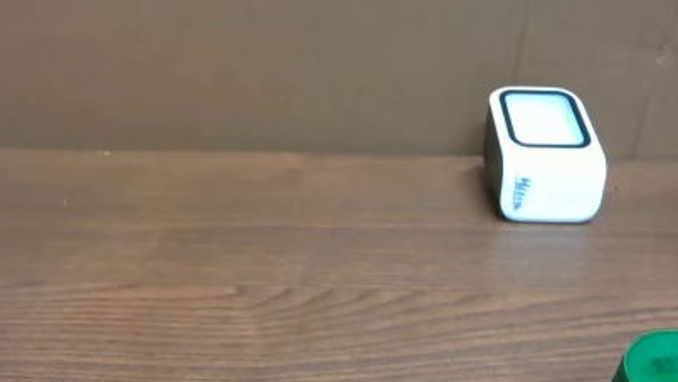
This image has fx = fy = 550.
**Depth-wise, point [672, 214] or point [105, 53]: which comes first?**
Point [672, 214].

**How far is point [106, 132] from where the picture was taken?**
66.8 cm.

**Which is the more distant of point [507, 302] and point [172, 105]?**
Point [172, 105].

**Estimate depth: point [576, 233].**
48.0 cm.

